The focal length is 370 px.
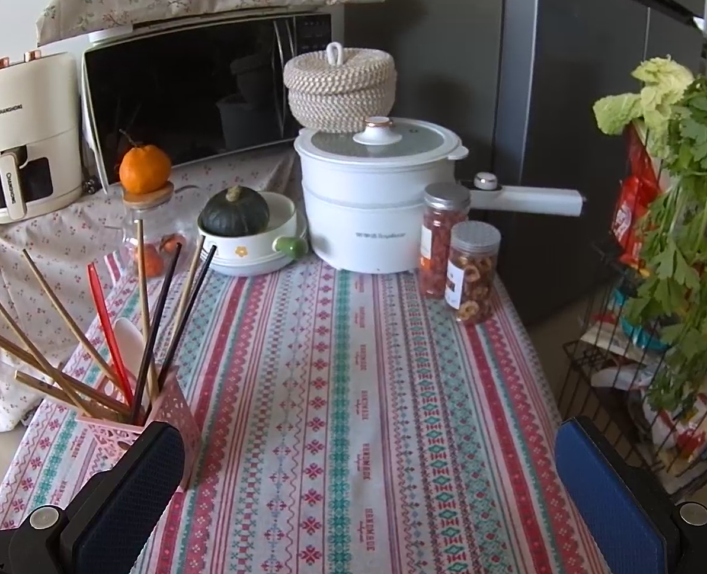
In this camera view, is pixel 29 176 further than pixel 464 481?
Yes

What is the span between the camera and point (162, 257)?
66.0 centimetres

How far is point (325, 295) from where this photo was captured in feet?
2.00

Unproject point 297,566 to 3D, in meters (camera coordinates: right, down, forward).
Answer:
(-0.048, 0.226, 0.302)

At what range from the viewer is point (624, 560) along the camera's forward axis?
61mm

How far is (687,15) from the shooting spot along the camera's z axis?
2.556 feet

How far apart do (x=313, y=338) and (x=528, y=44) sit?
55.9 centimetres

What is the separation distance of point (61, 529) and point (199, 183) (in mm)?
820

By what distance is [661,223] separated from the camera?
271 mm

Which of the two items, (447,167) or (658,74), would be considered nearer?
(658,74)

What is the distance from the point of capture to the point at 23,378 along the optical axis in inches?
10.41

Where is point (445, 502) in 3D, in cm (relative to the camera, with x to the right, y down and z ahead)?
(8.0, 19.0, 34.9)

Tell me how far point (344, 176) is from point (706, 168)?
0.41m

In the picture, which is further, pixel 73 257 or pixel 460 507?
pixel 73 257

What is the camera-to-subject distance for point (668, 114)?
1.061 feet

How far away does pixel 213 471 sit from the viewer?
1.250 ft

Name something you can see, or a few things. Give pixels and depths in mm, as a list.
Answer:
- dark squash (235, 214): 615 mm
- white lidded pot (371, 211): 568 mm
- basket (182, 412): 370 mm
- orange (146, 169): 587 mm

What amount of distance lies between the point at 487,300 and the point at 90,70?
70.3 cm
